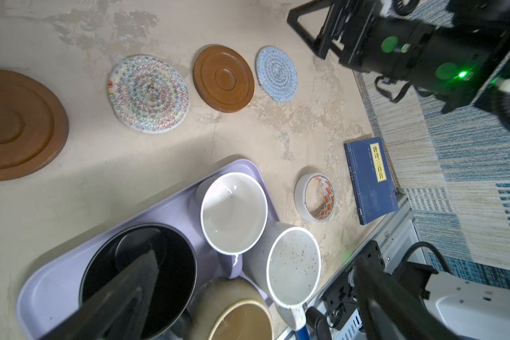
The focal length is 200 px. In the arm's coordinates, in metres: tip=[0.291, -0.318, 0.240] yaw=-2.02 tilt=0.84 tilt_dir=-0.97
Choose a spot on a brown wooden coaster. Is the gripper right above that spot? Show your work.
Brown wooden coaster: pixel (21, 124)
Going straight down, the gripper lands at: (173, 227)
Offset right in the picture ≈ -0.166 m
Offset up in the picture ≈ 0.108 m
Picture right, in the arm's axes = (cos(yaw), sin(yaw)) = (cos(-2.02), sin(-2.02)) = (-0.434, -0.901)
Picture up, in the arm's axes = (-sin(yaw), cos(yaw)) = (0.901, -0.434)
Move = offset right · picture right + offset up · picture up = -0.166 · (-0.434, -0.901) + 0.108 · (0.901, -0.434) = (0.169, 0.103) m
Target = tip + move = (0.291, -0.318) + (0.169, 0.103) = (0.460, -0.215) m
Distance to move = √(0.169² + 0.103²) = 0.198 m
Lined up (within 0.02 m)? 0.198 ≥ 0.02, so no
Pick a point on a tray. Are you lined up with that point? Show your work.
Tray: pixel (47, 302)
Going straight down, the gripper lands at: (173, 227)
Offset right in the picture ≈ -0.118 m
Offset up in the picture ≈ -0.066 m
Picture right, in the arm's axes = (cos(yaw), sin(yaw)) = (cos(-2.02), sin(-2.02)) = (-0.434, -0.901)
Picture up, in the arm's axes = (-sin(yaw), cos(yaw)) = (0.901, -0.434)
Move = offset right · picture right + offset up · picture up = -0.118 · (-0.434, -0.901) + (-0.066) · (0.901, -0.434) = (-0.008, 0.135) m
Target = tip + move = (0.291, -0.318) + (-0.008, 0.135) = (0.283, -0.183) m
Distance to move = √((-0.008)² + 0.135²) = 0.135 m
Lined up (within 0.02 m)? 0.135 ≥ 0.02, so no
